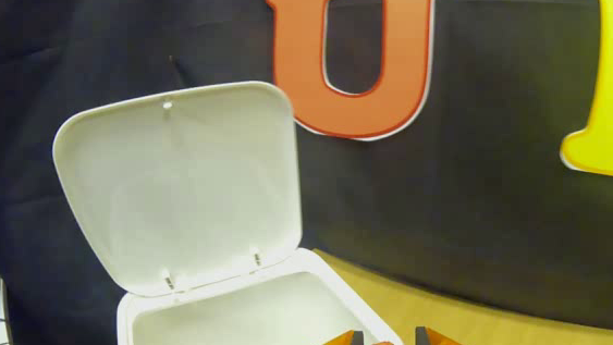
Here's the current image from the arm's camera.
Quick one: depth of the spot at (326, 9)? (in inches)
19.2 in
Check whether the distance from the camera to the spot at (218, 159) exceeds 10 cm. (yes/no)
yes
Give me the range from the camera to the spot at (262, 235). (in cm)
33.0 cm
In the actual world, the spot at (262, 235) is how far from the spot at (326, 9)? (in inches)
15.5 in
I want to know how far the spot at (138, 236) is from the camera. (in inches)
10.7 in
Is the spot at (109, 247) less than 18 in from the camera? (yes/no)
yes
